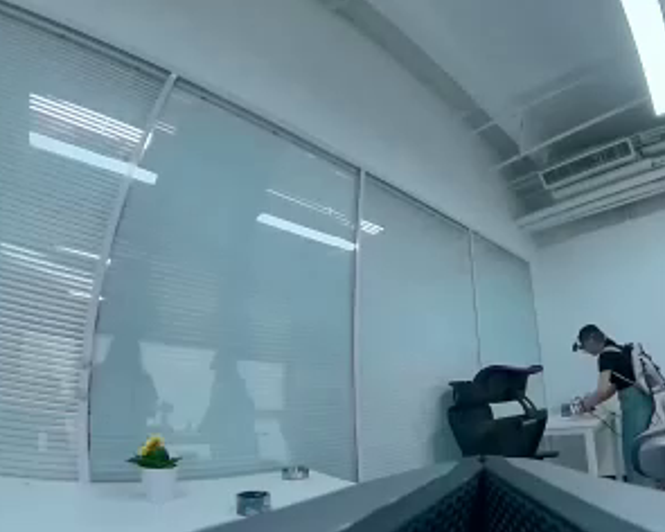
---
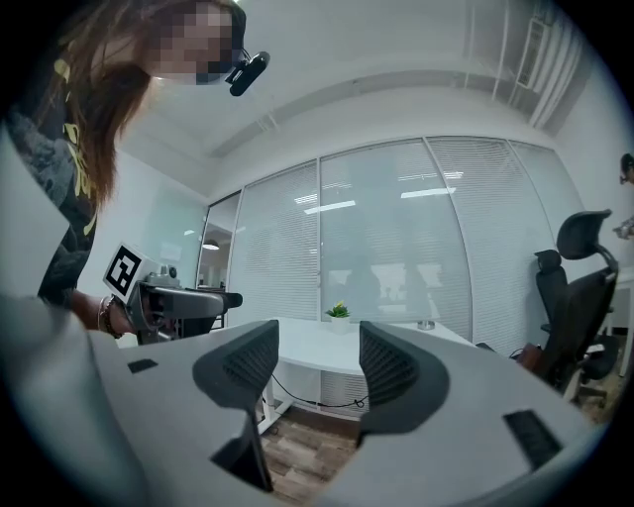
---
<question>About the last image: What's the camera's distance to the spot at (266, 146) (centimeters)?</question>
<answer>It's about 194 cm away.</answer>
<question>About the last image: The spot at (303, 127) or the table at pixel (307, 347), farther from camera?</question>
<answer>That's the spot at (303, 127).</answer>
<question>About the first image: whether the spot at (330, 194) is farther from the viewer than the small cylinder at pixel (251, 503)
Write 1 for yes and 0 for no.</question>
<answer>1</answer>
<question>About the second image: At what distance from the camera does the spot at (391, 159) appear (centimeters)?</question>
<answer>About 116 cm from the camera.</answer>
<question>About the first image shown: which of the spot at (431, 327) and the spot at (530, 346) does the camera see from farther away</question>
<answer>The spot at (530, 346) is farther.</answer>
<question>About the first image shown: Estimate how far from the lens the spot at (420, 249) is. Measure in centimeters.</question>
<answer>The depth is 221 cm.</answer>
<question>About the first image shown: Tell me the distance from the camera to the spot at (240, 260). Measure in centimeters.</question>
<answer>That's 153 cm.</answer>
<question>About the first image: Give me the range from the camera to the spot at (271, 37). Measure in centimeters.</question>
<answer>Close to 192 cm.</answer>
